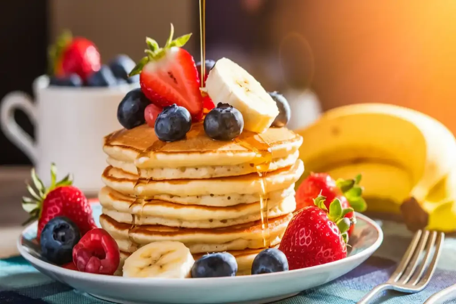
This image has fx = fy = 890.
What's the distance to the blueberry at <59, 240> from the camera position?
Roughly 39.7 centimeters.
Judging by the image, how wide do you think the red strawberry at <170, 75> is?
Roughly 2.7 centimeters.
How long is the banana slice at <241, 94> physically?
Roughly 3.7 centimeters.
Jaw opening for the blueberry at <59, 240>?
Roughly 1.7 centimeters.
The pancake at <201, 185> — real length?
Roughly 8.4 centimeters.
